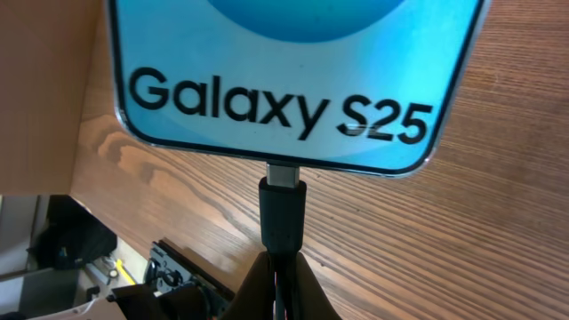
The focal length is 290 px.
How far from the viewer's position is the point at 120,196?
612 millimetres

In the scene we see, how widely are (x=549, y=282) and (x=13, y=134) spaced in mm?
926

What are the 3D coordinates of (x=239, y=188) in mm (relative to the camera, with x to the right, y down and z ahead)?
(-63, 44, 433)

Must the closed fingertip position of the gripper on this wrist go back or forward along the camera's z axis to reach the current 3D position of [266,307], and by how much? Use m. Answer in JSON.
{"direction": "back", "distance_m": 0.035}

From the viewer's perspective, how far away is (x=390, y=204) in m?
0.317

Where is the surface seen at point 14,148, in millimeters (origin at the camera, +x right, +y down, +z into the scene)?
(-601, -23, 643)

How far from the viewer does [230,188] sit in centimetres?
44.3

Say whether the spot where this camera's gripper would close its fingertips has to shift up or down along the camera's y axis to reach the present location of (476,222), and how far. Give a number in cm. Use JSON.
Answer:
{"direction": "down", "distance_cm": 2.6}

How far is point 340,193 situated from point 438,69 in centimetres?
30.1

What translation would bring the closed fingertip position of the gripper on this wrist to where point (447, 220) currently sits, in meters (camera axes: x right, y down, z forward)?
(0.166, 0.027, 0.192)

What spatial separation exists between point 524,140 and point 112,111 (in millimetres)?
714

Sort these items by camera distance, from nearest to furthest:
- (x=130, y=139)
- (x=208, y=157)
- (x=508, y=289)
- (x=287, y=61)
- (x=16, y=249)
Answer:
(x=287, y=61)
(x=508, y=289)
(x=208, y=157)
(x=130, y=139)
(x=16, y=249)

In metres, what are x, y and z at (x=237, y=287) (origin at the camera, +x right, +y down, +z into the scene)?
(-0.065, 0.192, 0.430)

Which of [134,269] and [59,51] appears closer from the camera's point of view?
[59,51]

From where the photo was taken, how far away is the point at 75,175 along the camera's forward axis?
2.392ft

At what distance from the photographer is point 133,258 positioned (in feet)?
6.706

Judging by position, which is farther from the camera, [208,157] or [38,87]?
[38,87]

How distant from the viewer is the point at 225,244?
44.5cm

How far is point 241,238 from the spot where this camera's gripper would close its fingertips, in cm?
34.8

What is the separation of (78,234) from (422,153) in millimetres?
2498

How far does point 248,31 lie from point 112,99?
70.5 centimetres

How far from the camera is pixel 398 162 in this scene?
0.203 feet

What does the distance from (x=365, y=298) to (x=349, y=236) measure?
70 mm

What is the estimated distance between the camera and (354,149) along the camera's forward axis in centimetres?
6.1

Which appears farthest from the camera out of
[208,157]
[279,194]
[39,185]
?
[39,185]

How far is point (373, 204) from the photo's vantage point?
0.326 meters

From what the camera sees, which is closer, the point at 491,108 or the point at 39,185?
the point at 491,108
